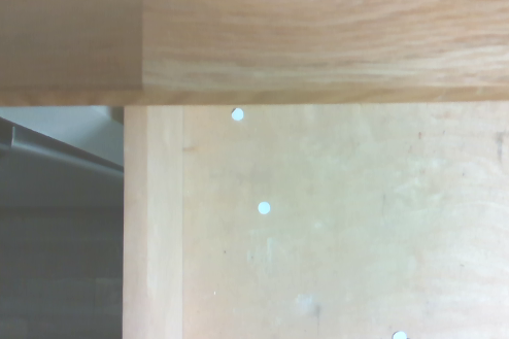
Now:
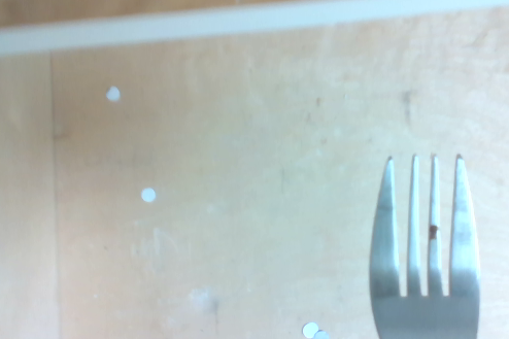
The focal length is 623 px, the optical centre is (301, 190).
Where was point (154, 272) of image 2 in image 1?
[265, 276]
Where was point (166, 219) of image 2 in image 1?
[278, 231]
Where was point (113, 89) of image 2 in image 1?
[238, 110]
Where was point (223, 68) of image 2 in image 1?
hidden
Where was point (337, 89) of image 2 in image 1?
[438, 126]
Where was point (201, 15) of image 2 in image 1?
hidden
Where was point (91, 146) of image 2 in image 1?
[215, 161]
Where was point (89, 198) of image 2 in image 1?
[211, 207]
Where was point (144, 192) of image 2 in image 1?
[261, 205]
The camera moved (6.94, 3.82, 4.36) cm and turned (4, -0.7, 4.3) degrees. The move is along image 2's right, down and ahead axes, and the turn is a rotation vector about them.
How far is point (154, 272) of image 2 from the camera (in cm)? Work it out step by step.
Match in image 1: (265, 276)
Lens distortion: small
Corrected for the turn = (265, 276) rotated by (-4, 0.7, -4.3) degrees = (281, 323)
Shift in x = 281 − 154 = 127 px
Pixels from centre = 281 − 301 = -20 px
Depth = (focal length × move right − pixels from centre × move ahead) ÷ shift = (623 × 6.94 − (-20) × 4.36) ÷ 127 = (4323.62 − (-87.2)) ÷ 127 = 4410.82 ÷ 127 = 34.7 cm
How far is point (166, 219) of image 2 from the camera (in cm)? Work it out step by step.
Match in image 1: (278, 231)
Lens distortion: small
Corrected for the turn = (278, 231) rotated by (-4, 0.7, -4.3) degrees = (290, 276)
Shift in x = 290 − 166 = 124 px
Pixels from centre = 290 − 301 = -11 px
Depth = (focal length × move right − pixels from centre × move ahead) ÷ shift = (623 × 6.94 − (-11) × 4.36) ÷ 124 = (4323.62 − (-47.96)) ÷ 124 = 4371.58 ÷ 124 = 35.3 cm
